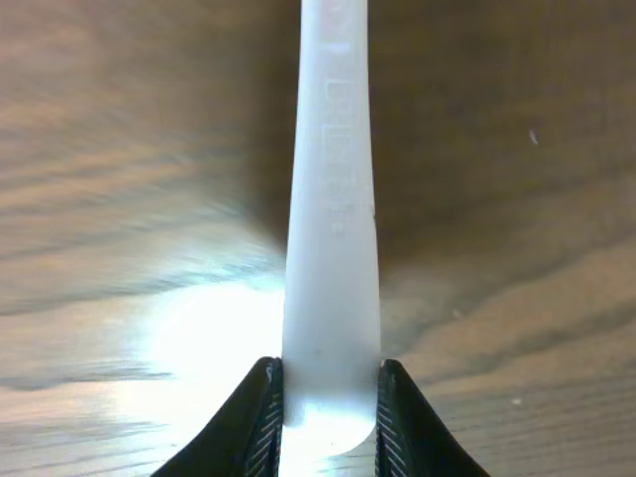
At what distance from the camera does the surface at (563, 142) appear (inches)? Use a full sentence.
The estimated depth of the surface at (563, 142) from the camera is 4.4 in.
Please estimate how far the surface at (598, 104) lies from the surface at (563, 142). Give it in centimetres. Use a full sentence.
The distance from the surface at (598, 104) to the surface at (563, 142) is 1.3 cm.
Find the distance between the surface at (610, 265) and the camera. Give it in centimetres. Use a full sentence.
The depth of the surface at (610, 265) is 12.2 cm.
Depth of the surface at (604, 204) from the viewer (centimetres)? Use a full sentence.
The surface at (604, 204) has a depth from the camera of 11.7 cm.
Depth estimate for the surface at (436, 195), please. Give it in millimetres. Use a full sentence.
The surface at (436, 195) has a depth from the camera of 117 mm.
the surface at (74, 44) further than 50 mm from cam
Yes
